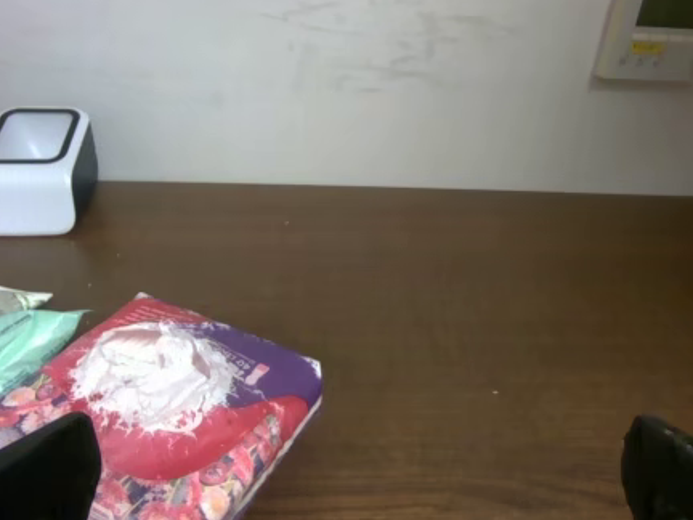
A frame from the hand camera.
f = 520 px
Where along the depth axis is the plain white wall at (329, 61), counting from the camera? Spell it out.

twenty-two inches

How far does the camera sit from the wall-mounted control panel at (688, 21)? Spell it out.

twenty-two inches

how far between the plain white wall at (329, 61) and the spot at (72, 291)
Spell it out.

fourteen inches

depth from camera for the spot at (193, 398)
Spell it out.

ten inches

